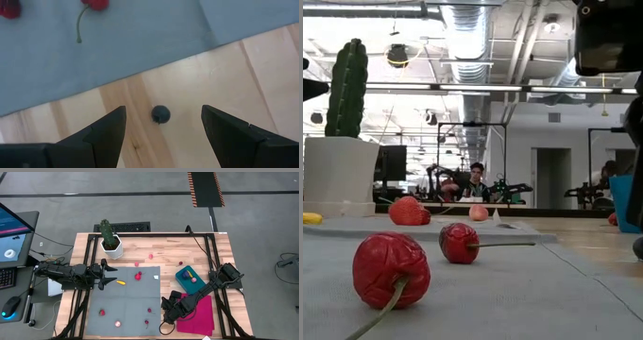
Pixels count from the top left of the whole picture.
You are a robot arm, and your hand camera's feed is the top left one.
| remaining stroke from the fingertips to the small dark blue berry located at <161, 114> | 8 mm |
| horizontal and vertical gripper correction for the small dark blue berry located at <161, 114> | Left by 2 mm, down by 8 mm |
